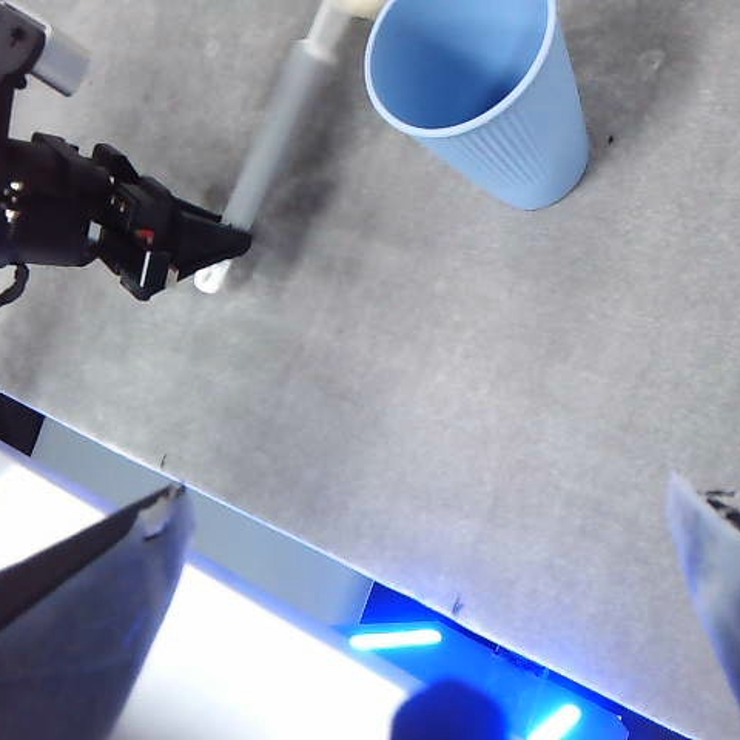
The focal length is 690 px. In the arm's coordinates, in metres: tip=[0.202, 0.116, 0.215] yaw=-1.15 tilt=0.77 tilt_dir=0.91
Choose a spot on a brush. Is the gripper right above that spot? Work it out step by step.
Brush: pixel (275, 147)
Going straight down, the gripper lands at: (623, 547)
Gap right in the image ≈ -0.200 m
Gap up in the image ≈ 0.250 m
Image right, in the arm's axes = (cos(yaw), sin(yaw)) = (cos(-1.15), sin(-1.15)) = (0.408, -0.913)
Image up, in the arm's axes = (-sin(yaw), cos(yaw)) = (0.913, 0.408)
Move = gap right × image right + gap up × image up = -0.200 × (0.408, -0.913) + 0.250 × (0.913, 0.408) = (0.147, 0.285) m
Goal = tip + move = (0.202, 0.116) + (0.147, 0.285) = (0.349, 0.401) m
Distance to move = √(0.147² + 0.285²) = 0.321 m
Lined up (within 0.02 m)? 0.321 ≥ 0.02, so no
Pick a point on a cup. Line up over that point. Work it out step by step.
Cup: pixel (480, 93)
Going straight down, the gripper lands at: (623, 547)
Gap right in the image ≈ -0.051 m
Gap up in the image ≈ 0.224 m
Image right, in the arm's axes = (cos(yaw), sin(yaw)) = (cos(-1.15), sin(-1.15)) = (0.408, -0.913)
Image up, in the arm's axes = (-sin(yaw), cos(yaw)) = (0.913, 0.408)
Move = gap right × image right + gap up × image up = -0.051 × (0.408, -0.913) + 0.224 × (0.913, 0.408) = (0.184, 0.138) m
Goal = tip + move = (0.202, 0.116) + (0.184, 0.138) = (0.386, 0.254) m
Distance to move = √(0.184² + 0.138²) = 0.230 m
Lined up already (within 0.02 m)? 0.230 ≥ 0.02, so no
